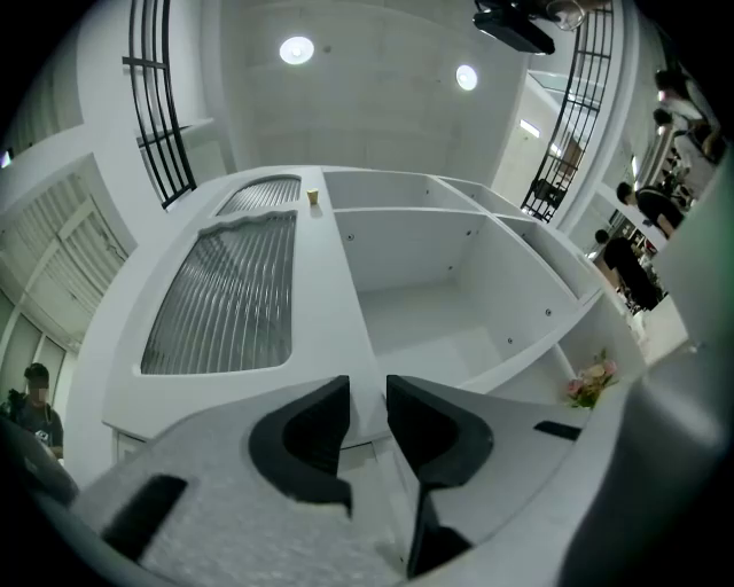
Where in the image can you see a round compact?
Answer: can't see any round compact
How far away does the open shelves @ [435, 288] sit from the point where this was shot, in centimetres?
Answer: 52.4 centimetres
